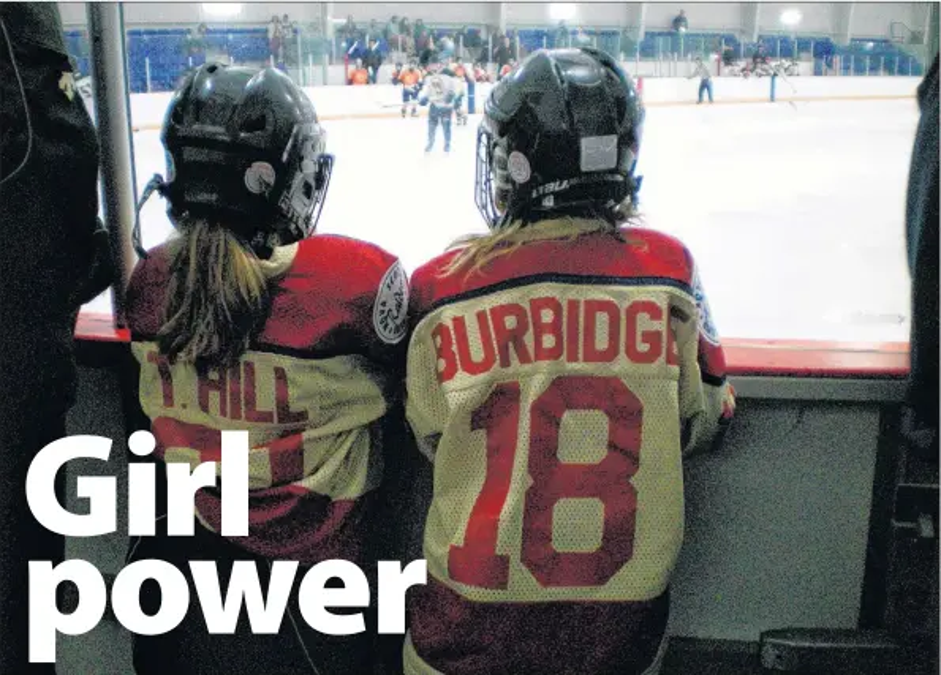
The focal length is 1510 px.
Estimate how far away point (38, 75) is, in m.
2.15
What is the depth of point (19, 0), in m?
2.15
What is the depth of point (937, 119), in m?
2.10
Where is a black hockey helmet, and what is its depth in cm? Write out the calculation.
Location: (245, 154)
Edges: (187, 78), (306, 236)
Span in the image = √((306 − 187)² + (236 − 78)²) = 198 px
Physical span ≈ 28.0 cm
Distance = focal length × physical span / span in the image = 1510 × 28.0 / 198 = 213.5 cm
